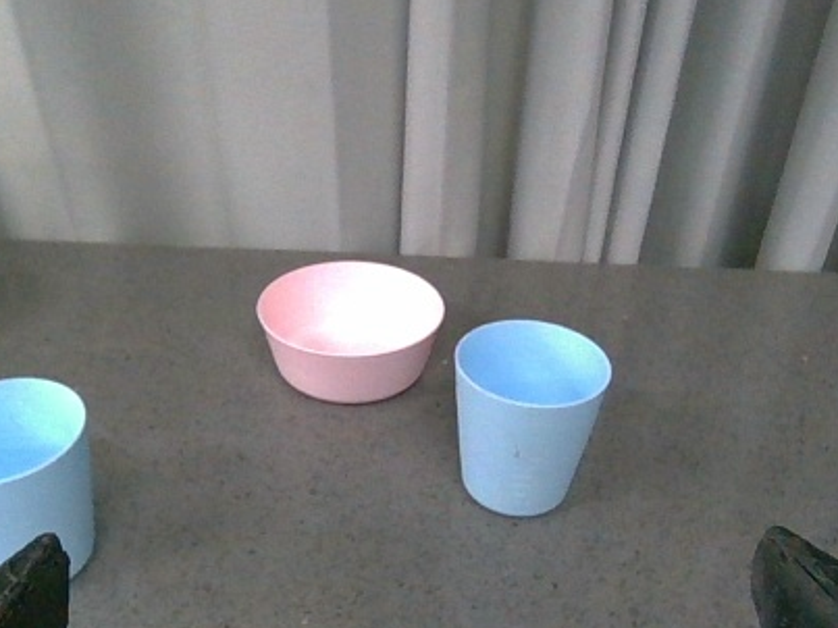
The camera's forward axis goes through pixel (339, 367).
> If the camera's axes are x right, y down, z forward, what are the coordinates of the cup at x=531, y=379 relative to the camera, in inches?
4.2, 0.3, 18.1
